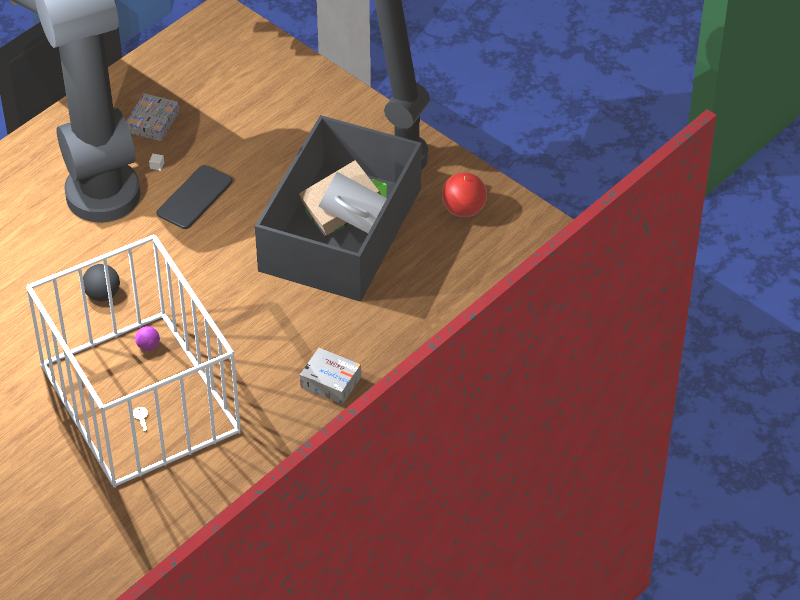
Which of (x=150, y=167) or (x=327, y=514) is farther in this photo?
(x=150, y=167)

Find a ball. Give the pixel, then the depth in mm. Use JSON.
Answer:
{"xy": [99, 283], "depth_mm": 4040}

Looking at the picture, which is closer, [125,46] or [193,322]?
[193,322]

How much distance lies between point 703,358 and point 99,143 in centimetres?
171.6

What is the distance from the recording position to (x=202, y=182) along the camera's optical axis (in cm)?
427.0

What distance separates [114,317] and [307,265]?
353 millimetres

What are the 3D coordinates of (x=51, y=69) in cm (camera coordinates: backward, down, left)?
(-548.8, -55.1, 83.4)

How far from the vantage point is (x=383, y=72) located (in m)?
5.847

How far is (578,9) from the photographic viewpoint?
19.697ft

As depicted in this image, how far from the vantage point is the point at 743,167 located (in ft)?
18.451

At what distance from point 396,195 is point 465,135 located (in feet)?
5.268

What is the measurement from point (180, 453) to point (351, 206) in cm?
54.1

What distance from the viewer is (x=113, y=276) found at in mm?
4054

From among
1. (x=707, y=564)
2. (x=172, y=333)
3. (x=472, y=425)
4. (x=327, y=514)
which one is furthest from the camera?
(x=707, y=564)

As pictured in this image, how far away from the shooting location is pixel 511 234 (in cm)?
419.4

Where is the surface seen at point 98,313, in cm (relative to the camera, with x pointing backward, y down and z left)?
(-407.0, 2.4, 53.5)

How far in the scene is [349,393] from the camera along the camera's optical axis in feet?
12.947

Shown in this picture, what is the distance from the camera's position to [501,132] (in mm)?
5704
